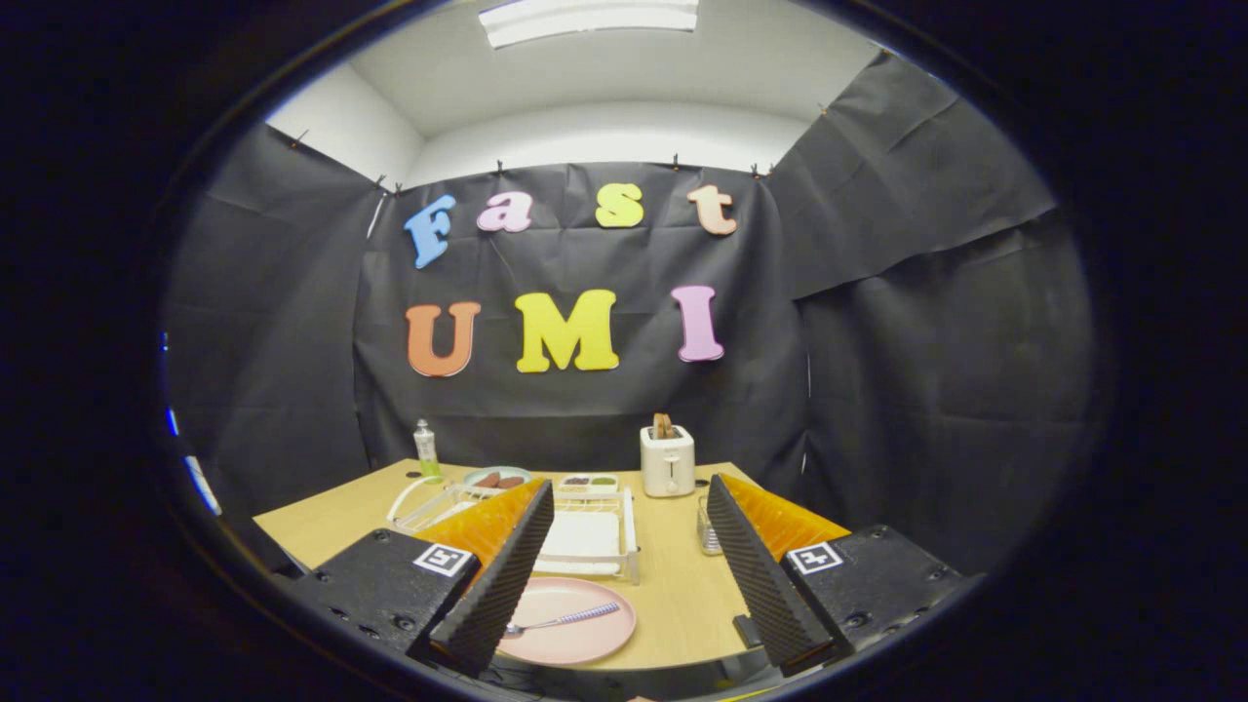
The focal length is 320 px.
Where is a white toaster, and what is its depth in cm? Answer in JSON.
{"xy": [667, 460], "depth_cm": 68.4}
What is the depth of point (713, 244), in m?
1.107
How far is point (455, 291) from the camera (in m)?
1.012
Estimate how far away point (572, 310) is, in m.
1.052
